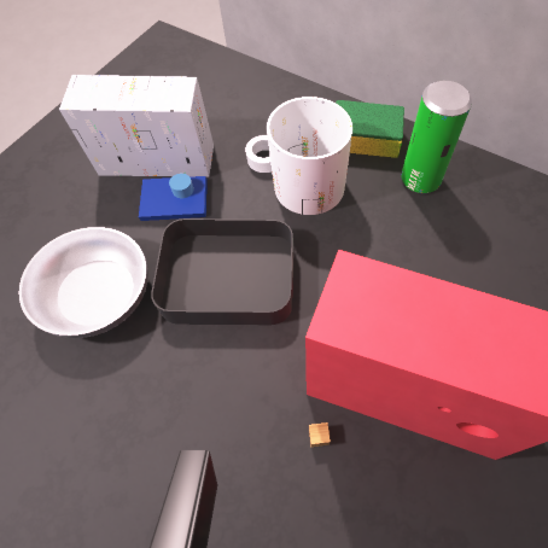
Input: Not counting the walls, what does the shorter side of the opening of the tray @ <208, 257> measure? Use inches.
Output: 4.5 inches
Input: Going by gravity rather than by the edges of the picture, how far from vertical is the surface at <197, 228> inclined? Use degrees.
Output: 1 deg
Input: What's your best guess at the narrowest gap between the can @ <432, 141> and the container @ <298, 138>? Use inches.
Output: 2.9 inches
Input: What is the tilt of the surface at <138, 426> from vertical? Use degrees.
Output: 90 deg
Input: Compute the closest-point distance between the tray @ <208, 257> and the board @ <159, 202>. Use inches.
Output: 1.0 inches
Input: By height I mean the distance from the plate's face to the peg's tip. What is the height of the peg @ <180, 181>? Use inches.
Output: 0.6 inches
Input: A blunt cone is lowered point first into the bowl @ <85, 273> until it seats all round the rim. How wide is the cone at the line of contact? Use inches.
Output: 4.9 inches
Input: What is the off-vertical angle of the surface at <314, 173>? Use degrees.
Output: 1 deg
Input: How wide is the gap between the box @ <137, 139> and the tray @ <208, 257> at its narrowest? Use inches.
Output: 3.6 inches
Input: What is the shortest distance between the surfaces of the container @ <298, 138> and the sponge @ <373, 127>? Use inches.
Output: 0.8 inches
